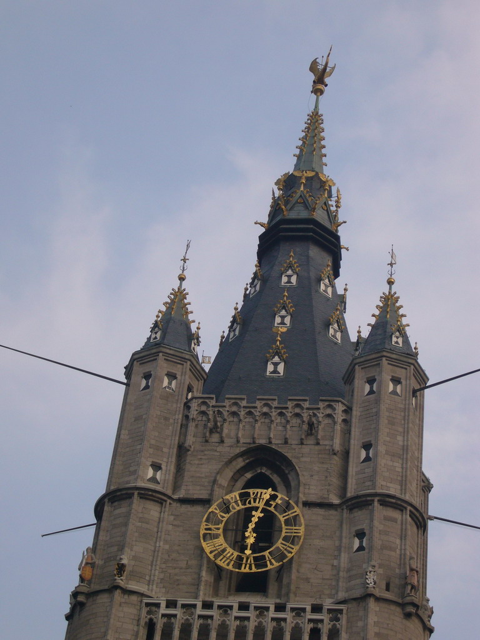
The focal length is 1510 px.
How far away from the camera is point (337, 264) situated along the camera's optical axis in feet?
233

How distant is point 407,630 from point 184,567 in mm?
7985

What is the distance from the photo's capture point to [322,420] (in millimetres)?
55719

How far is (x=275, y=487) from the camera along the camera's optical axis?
54.8 m

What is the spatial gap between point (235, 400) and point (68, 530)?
792cm

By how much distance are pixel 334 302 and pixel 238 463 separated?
44.3 feet

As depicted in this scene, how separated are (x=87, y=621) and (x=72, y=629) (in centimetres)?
101

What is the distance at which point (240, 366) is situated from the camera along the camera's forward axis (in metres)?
61.2

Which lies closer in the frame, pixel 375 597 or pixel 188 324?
pixel 375 597

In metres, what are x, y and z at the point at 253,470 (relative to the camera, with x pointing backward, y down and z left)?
(-55.44, 5.54, -0.49)

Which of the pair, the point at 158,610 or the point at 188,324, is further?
the point at 188,324

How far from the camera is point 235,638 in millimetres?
48812

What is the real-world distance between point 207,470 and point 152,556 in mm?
4472

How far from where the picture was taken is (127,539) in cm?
5166

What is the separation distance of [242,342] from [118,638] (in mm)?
17344

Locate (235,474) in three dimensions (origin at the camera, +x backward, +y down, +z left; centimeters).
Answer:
(-5525, 566, 17)

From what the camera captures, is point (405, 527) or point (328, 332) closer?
point (405, 527)

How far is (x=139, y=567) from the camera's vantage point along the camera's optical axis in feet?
168

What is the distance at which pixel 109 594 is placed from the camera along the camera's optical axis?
164ft

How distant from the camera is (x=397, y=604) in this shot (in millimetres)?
49156

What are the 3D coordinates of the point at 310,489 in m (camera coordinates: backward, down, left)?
(-53.75, 6.02, -2.52)
